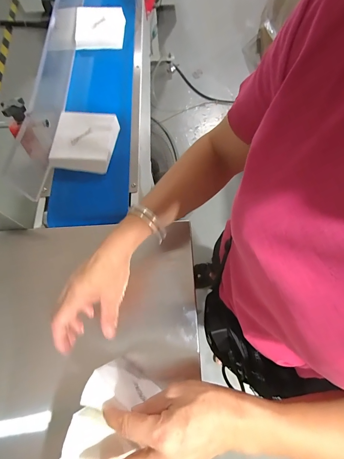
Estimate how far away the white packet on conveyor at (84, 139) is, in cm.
55.5
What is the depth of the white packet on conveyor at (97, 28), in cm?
71.4
